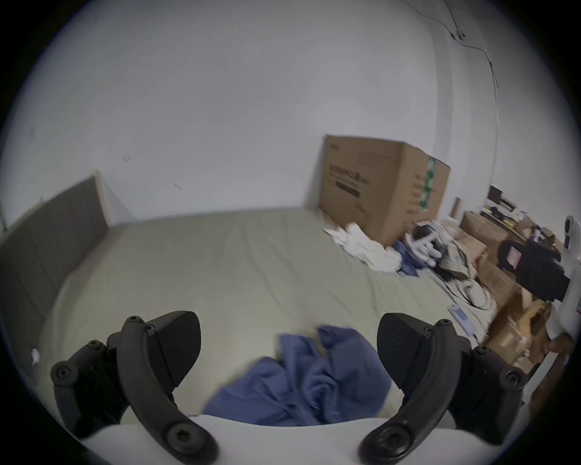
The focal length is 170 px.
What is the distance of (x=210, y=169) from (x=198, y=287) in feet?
2.29

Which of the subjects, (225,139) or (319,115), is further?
(319,115)

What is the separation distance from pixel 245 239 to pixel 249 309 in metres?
0.37

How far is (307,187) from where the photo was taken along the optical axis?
1145mm

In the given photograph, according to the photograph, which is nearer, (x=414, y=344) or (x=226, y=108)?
(x=414, y=344)

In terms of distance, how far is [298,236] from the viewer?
2.624 feet

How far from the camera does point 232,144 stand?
0.86 metres

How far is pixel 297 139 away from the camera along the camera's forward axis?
3.147 ft

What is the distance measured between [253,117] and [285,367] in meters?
1.09

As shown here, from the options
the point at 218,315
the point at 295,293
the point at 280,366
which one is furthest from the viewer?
the point at 295,293

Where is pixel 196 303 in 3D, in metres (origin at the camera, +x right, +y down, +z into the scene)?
(-0.266, 0.199, 0.414)

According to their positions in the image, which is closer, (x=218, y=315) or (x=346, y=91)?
(x=218, y=315)

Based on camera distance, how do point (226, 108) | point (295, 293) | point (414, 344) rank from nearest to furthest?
point (414, 344) < point (295, 293) < point (226, 108)

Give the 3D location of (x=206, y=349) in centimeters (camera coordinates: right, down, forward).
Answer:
(-19.1, 26.6, 30.3)

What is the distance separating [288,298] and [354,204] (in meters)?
0.60

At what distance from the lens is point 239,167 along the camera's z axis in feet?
3.07

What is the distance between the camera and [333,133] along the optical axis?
3.295 feet

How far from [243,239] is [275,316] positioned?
41.2cm

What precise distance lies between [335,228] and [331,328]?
617 millimetres

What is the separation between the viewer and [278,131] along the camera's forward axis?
0.90m

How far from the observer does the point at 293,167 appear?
1.04 meters

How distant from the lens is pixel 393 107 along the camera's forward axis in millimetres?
1002

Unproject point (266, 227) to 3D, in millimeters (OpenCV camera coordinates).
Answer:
(-119, -27, 853)
